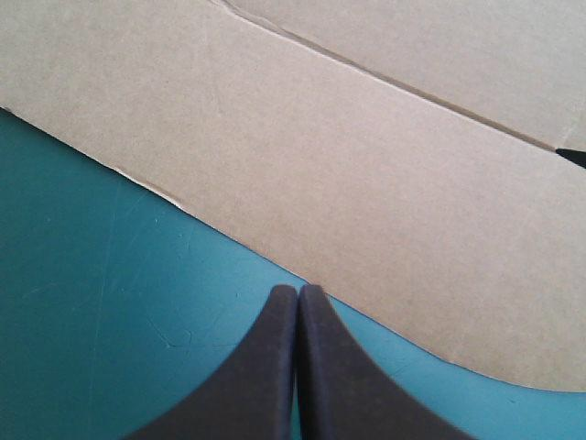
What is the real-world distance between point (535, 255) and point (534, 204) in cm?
2.3

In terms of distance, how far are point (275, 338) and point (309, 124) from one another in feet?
0.50

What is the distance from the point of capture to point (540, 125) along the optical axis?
0.22 m

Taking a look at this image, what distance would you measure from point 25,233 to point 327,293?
0.487 ft

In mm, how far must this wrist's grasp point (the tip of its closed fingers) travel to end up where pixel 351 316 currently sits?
86

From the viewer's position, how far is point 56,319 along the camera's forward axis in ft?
0.68

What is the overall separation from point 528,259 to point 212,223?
0.14m

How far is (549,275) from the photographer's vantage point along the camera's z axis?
201 millimetres

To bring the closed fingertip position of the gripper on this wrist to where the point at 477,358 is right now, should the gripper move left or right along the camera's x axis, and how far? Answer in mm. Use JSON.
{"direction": "right", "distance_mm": 77}

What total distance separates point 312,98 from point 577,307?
15.3 centimetres

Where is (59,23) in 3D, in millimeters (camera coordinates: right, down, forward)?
(-129, -97, 253)

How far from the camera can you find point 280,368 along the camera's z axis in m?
0.08

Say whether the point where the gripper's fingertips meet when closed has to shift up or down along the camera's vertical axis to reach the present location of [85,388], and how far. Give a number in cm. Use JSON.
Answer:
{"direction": "down", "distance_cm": 5.0}

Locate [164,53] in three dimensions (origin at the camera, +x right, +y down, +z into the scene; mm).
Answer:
(-68, -78, 243)

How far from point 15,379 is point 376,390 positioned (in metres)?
0.19

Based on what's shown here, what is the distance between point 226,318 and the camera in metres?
0.20

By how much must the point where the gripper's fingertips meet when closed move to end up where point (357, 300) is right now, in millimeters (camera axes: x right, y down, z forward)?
(28, 13, 81)

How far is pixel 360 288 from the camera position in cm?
20.5

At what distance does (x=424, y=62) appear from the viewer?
23.3 cm

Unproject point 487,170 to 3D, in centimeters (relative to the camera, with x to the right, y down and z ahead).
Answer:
(9.2, -1.3, 21.5)

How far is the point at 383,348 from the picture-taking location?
197mm

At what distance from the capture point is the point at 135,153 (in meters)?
0.23
